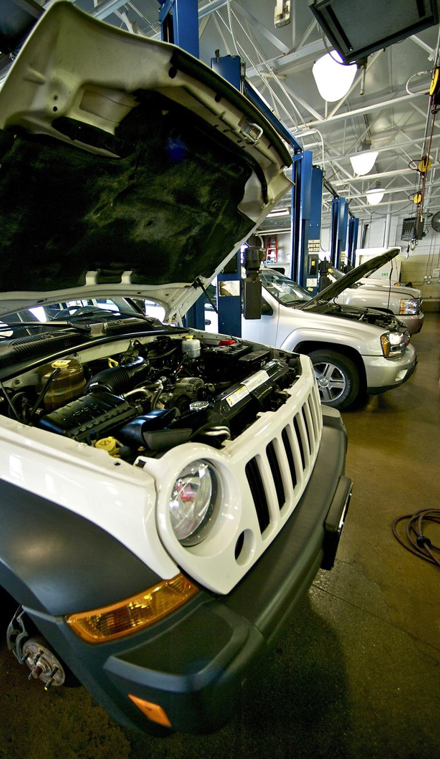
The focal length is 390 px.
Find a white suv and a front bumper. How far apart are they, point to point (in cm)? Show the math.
White suv: at (332, 336), depth ≈ 452.7 cm
Front bumper: at (217, 622), depth ≈ 128.1 cm
Gap in the image plane ≈ 186.5 cm
Depth gap = 452.7 - 128.1 = 324.6 cm
Total distance = √(gap in the image plane² + depth gap²) = √(186.5² + 324.6²) = 374.4 cm
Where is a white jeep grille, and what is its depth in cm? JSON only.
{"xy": [247, 486], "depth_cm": 153.6}
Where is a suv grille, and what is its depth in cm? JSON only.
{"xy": [285, 464], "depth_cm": 179.1}
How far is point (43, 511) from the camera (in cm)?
136.8
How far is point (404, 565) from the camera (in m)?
2.469
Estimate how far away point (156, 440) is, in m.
1.595
